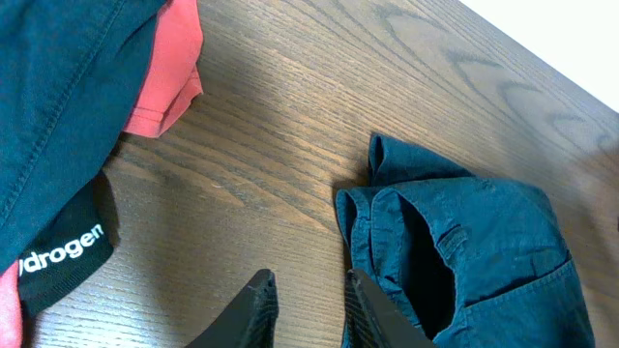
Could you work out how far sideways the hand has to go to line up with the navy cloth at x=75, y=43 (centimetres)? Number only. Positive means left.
13.2

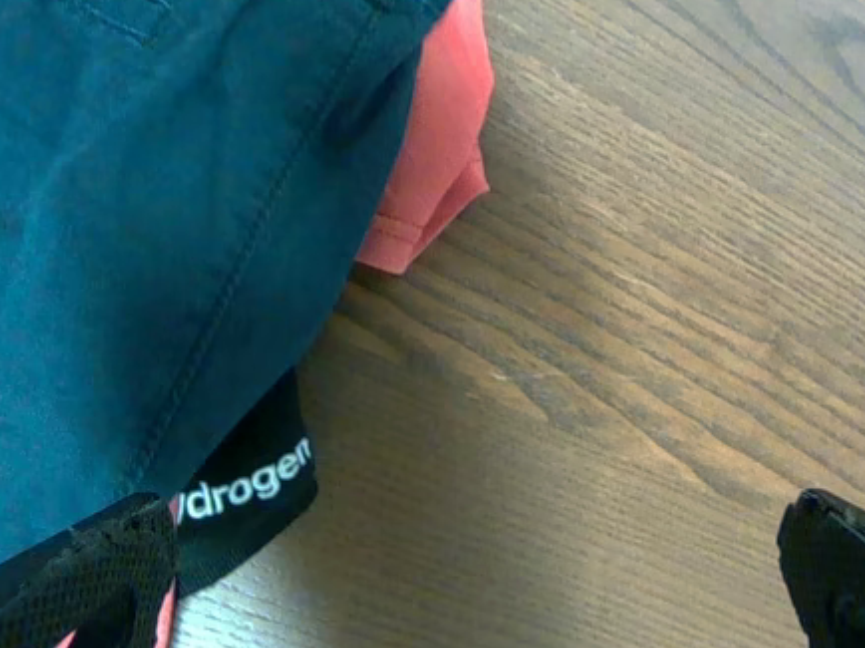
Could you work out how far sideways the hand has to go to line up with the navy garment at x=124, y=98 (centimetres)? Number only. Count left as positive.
9.8

